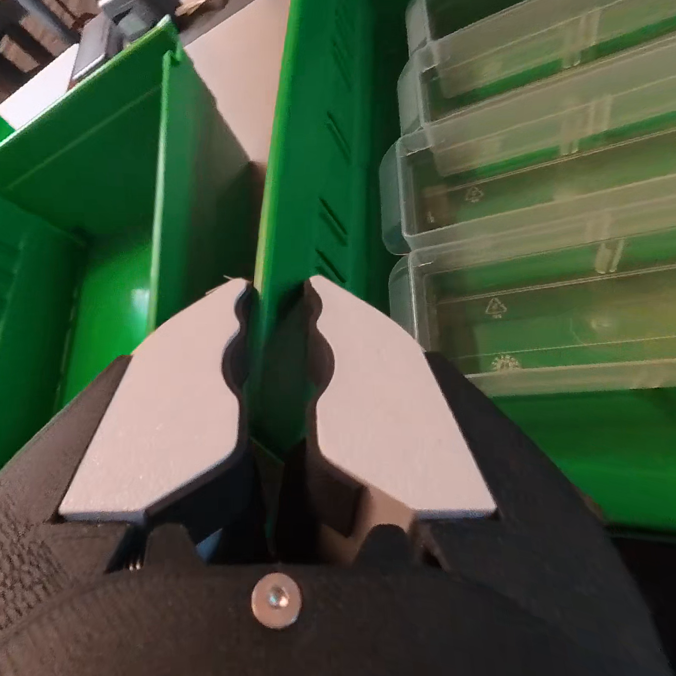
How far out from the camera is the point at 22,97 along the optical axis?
0.567 m

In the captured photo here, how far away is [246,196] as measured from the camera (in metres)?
0.271

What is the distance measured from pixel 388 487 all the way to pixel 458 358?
0.441ft

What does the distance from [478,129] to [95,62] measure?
0.495m

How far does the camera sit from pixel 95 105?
244 millimetres

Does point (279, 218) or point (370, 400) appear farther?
point (279, 218)

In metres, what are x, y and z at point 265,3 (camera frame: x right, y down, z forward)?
(-0.071, -0.322, 0.375)

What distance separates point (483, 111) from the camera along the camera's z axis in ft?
0.687

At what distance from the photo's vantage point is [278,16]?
1.177 ft

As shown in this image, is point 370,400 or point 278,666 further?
point 370,400

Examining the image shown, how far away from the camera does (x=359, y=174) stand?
0.198 metres

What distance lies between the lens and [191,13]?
433mm

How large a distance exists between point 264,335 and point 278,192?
50 millimetres

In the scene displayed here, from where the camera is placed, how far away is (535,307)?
190 mm

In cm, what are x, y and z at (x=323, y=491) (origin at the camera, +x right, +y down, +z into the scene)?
(-0.3, 2.6, 7.4)

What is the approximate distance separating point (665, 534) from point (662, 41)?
0.640 ft

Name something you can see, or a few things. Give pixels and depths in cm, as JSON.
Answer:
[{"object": "green bin", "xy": [322, 87], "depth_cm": 17.7}]

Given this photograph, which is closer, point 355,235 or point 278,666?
point 278,666
